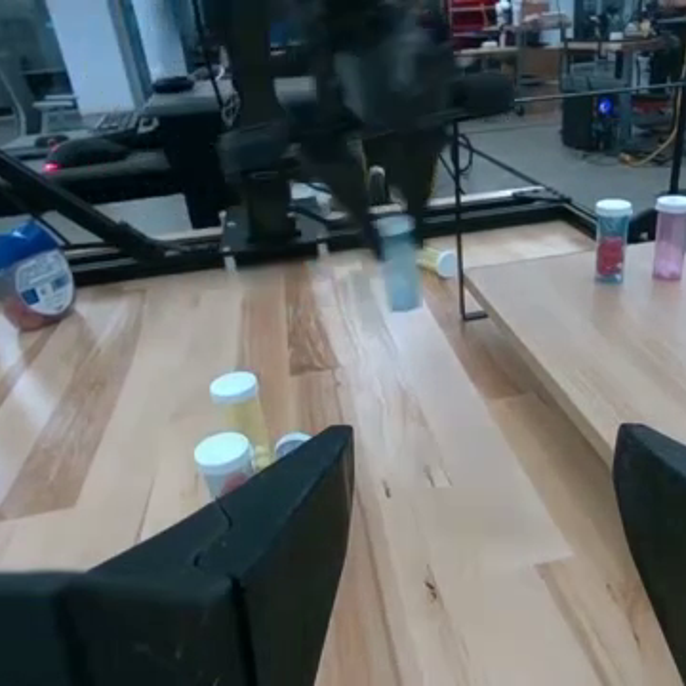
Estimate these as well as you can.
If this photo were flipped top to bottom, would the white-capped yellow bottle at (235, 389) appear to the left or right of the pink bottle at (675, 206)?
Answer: left
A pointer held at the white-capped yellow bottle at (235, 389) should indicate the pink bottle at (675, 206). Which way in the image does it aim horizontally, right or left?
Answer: right
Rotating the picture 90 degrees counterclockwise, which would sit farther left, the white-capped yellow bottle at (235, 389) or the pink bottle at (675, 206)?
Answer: the pink bottle
